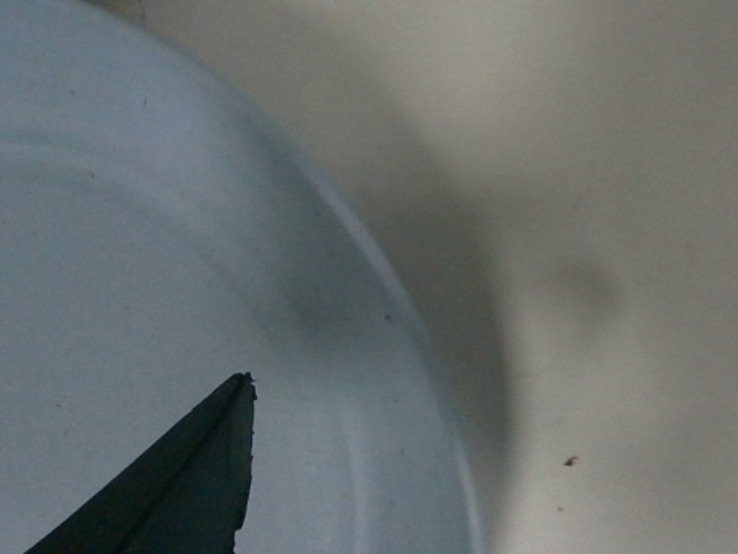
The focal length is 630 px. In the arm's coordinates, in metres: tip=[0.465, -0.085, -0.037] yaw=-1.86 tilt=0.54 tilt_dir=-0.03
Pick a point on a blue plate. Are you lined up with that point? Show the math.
Blue plate: at (116, 323)
Going straight down, the gripper lands at: (495, 340)
Gap right in the picture ≈ -0.083 m
Gap up in the picture ≈ 0.001 m
Picture right, in the arm's axes = (cos(yaw), sin(yaw)) = (cos(-1.86), sin(-1.86)) = (-0.285, -0.958)
Picture up, in the arm's axes = (-sin(yaw), cos(yaw)) = (0.958, -0.285)
Move = gap right × picture right + gap up × picture up = -0.083 × (-0.285, -0.958) + 0.001 × (0.958, -0.285) = (0.025, 0.079) m
Goal = tip + move = (0.465, -0.085) + (0.025, 0.079) = (0.490, -0.006) m
Distance to move = √(0.025² + 0.079²) = 0.083 m
Lined up (within 0.02 m)? 0.083 ≥ 0.02, so no
